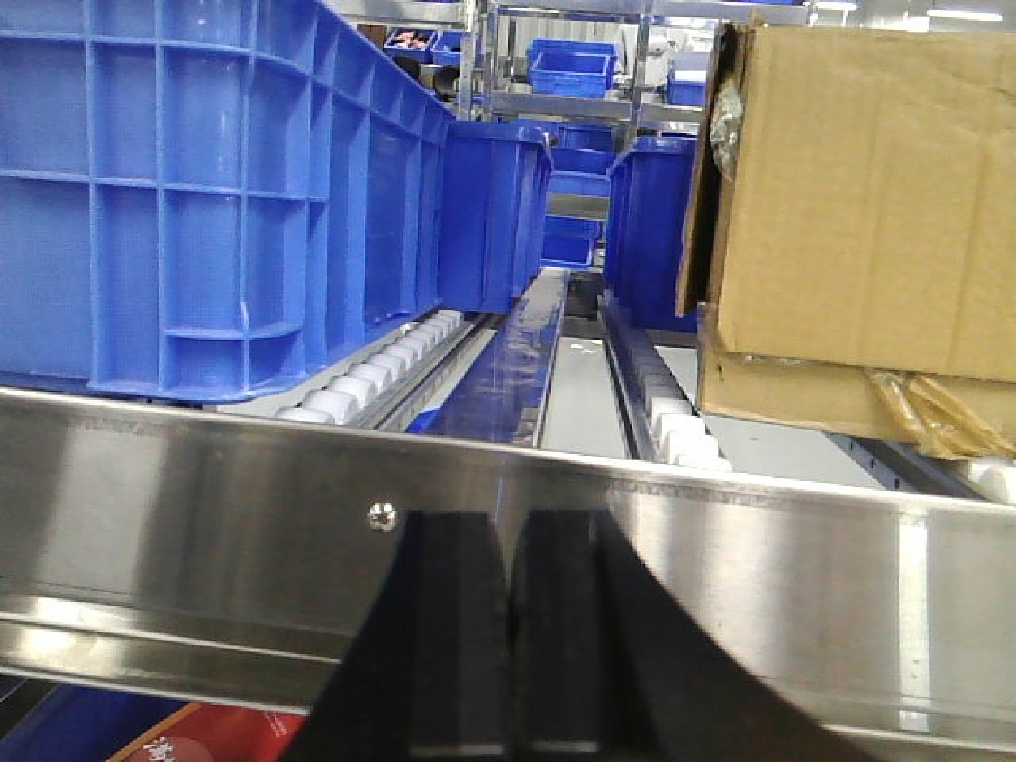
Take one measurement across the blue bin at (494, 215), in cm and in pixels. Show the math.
Actual size ≈ 16.5 cm
Edges: (488, 310), (500, 124)
Size in the image = √((500 - 488)² + (310 - 124)²) = 186 px
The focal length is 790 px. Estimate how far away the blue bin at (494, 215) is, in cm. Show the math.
Distance = focal length × actual size / size in the image = 790 × 16.5 / 186 = 70.1 cm
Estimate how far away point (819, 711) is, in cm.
24.8
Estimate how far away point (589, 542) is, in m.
0.103
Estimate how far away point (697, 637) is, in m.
0.082
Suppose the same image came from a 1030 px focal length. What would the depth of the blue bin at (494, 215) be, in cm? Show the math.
Distance = focal length × actual size / size in the image = 1030 × 16.5 / 186 = 91.4 cm
